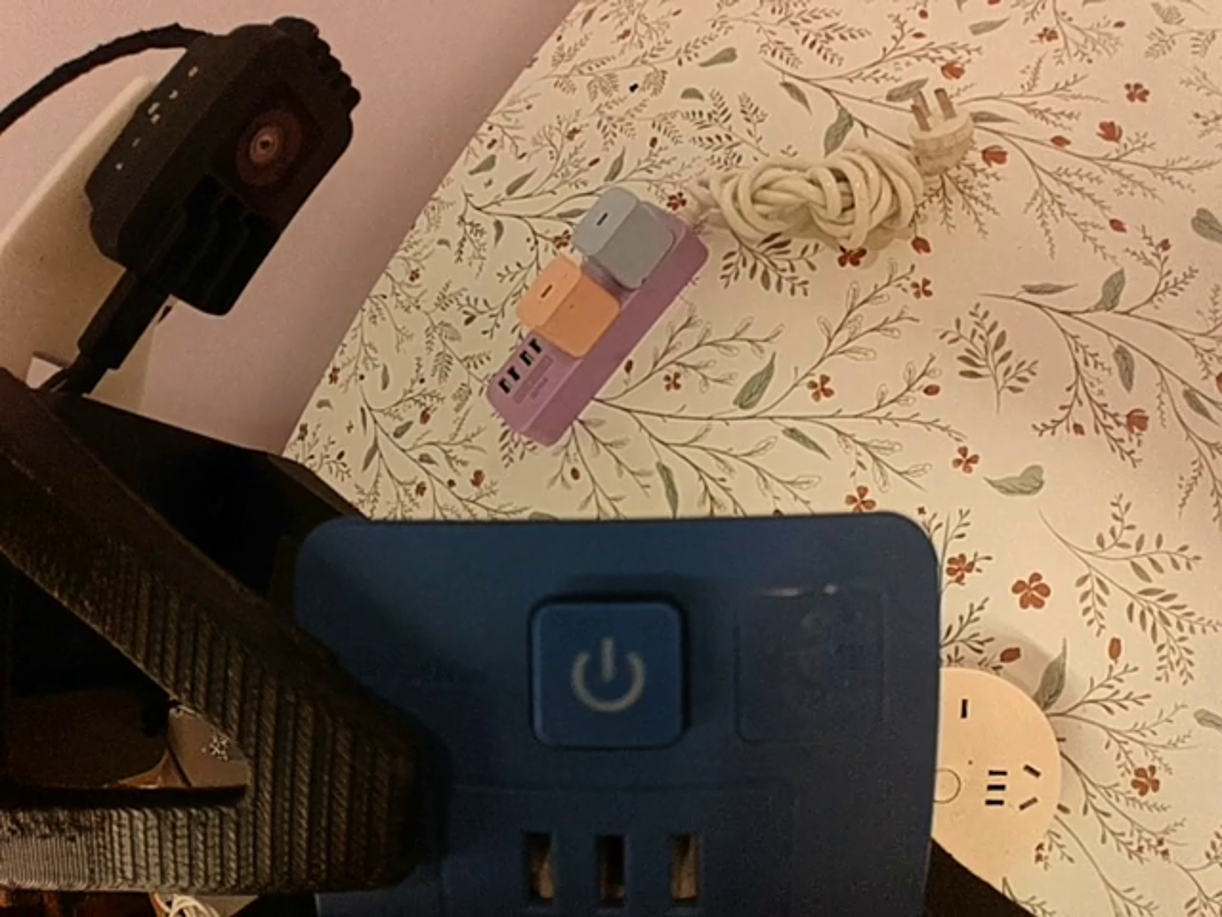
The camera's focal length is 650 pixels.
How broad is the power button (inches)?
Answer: 0.5
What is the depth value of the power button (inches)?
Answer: 2.0
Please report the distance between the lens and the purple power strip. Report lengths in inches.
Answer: 14.9
